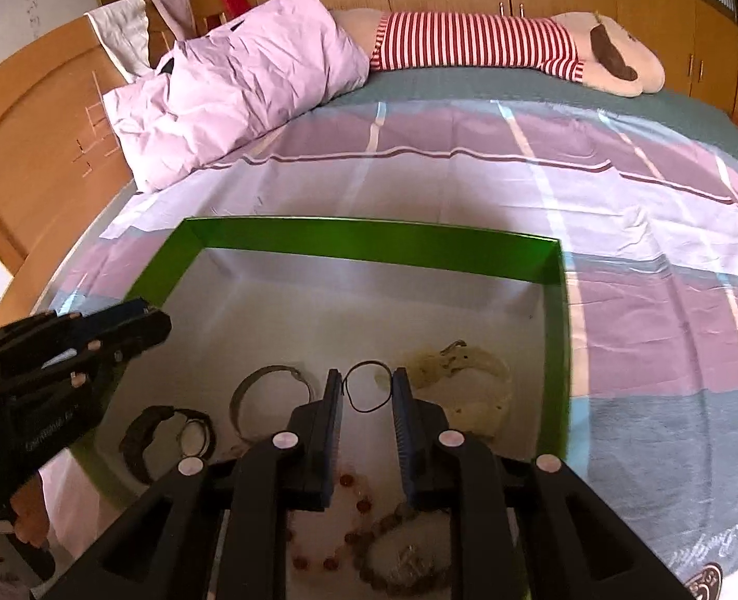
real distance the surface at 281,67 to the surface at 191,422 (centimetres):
58.3
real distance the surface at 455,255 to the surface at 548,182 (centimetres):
20.2
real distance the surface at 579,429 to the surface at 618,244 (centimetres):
17.2
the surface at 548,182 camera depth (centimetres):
28.2
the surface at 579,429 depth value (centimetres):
14.5
